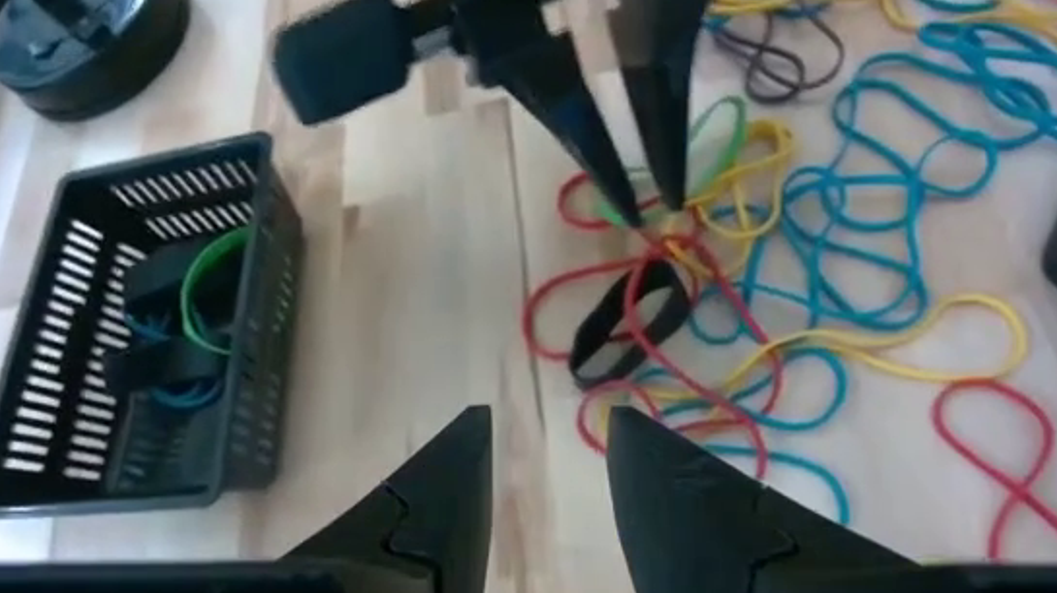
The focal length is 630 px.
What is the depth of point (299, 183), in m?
0.321
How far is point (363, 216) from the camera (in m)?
0.302
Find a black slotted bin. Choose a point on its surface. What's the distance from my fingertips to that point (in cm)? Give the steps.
Where the fingertips would meet: at (552, 433), depth ≈ 11.0 cm
Black slotted bin: at (90, 452), depth ≈ 27.4 cm
Forward = object depth − fingertip depth = 27.4 − 11.0 = 16.4 cm
Right of the fingertips ≈ -18.8 cm
Down from the fingertips ≈ 3.8 cm
Distance = √(forward² + right² + down²) = √(16.4² + (-18.8)² + 3.8²) = 25.2 cm
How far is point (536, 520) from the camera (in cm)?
23.0
